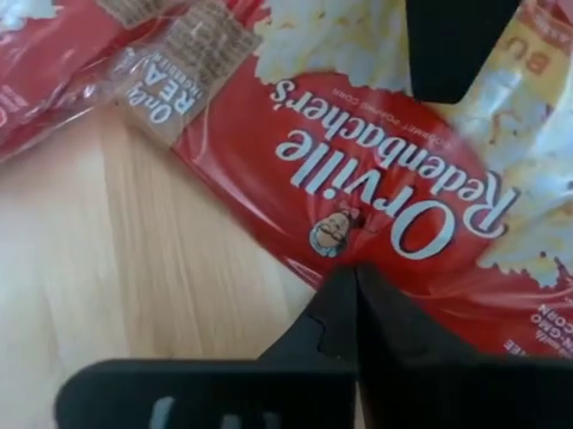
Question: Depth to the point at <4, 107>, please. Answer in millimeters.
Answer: 118 millimeters.

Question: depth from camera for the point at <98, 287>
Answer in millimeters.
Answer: About 111 millimeters from the camera.

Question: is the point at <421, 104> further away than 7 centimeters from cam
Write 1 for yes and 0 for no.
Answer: 1

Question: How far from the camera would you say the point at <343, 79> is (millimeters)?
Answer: It's roughly 123 millimeters from the lens.

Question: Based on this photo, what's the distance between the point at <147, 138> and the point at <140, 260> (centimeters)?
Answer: Roughly 4.0 centimeters in a straight line.

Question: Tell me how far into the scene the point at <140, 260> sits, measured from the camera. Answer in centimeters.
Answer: 11.4 centimeters, roughly.

